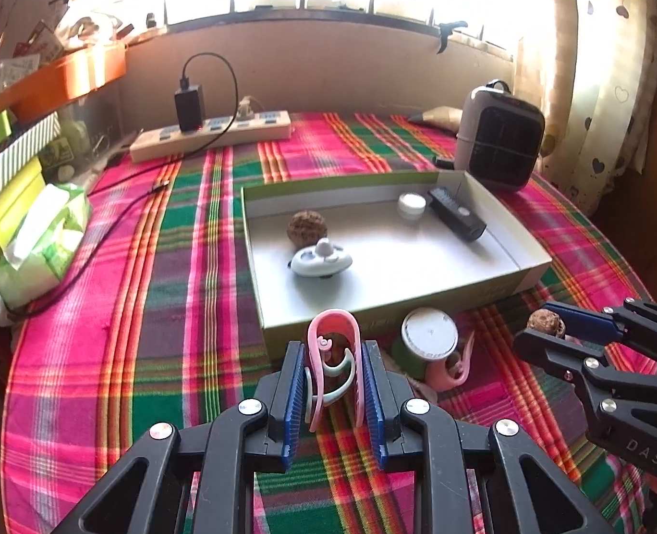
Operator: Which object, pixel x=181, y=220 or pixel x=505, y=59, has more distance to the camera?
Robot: pixel x=505, y=59
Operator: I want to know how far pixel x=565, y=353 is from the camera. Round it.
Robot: 11 centimetres
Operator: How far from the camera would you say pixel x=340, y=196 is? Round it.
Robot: 28 centimetres
